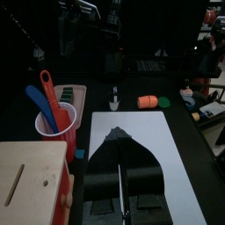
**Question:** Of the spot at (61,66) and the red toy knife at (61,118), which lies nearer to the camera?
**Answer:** The red toy knife at (61,118)

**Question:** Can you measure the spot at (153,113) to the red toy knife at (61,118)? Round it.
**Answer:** 32 centimeters

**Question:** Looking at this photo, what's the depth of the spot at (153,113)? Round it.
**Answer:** 50 centimeters

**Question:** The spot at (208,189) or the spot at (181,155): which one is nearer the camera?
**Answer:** The spot at (208,189)

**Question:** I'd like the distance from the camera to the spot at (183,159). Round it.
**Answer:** 38 centimeters

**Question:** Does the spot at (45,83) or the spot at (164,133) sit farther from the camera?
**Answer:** The spot at (164,133)

